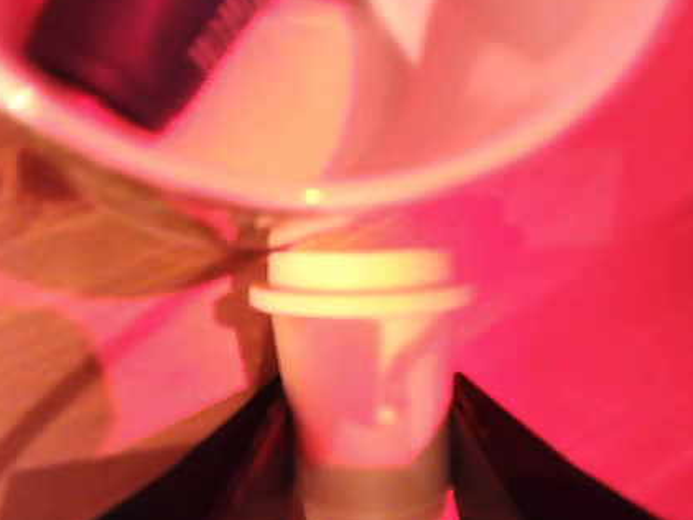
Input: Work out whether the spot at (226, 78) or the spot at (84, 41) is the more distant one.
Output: spot at (226, 78)
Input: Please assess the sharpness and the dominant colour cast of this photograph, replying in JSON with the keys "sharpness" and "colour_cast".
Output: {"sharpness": "blurry", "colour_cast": "pink-red"}
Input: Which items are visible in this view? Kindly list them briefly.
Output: Round container, dark object inside it, pale tapered object, dark gripper fingers
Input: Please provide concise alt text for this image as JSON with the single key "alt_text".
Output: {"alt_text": "A blurred close-up of a pale, tapered object with a flared rim between dark gripper fingers, below a round container, under reddish light."}
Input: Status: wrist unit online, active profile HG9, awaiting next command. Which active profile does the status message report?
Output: HG9
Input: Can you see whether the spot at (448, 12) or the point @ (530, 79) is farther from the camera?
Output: spot at (448, 12)
